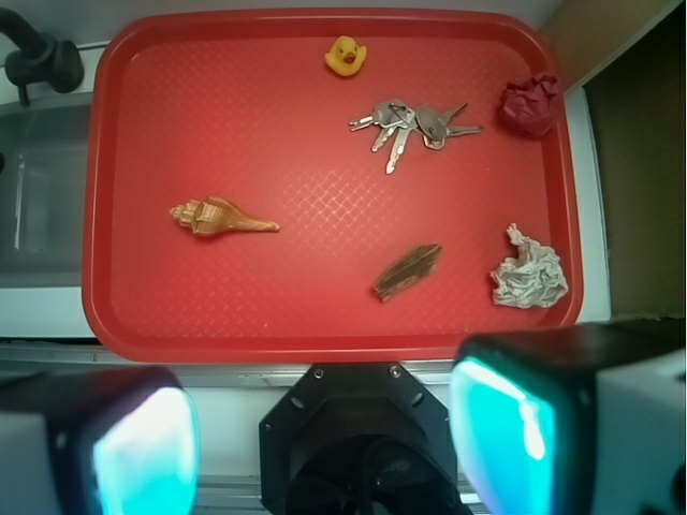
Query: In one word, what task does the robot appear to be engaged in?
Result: Sorting
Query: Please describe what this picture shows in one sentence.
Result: The picture shows a top-down view of several small objects, including keys, a toy duck, a shell and crumpled paper, on a red tray, with gripper fingers visible at the bottom edge.
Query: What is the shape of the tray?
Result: The tray is rectangular with rounded corners.
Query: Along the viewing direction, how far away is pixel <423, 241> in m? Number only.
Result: 0.296
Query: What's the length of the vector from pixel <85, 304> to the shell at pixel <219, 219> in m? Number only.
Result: 0.129
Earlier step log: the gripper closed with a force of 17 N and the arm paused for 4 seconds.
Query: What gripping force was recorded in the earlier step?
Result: The recorded gripping force was 17 N.
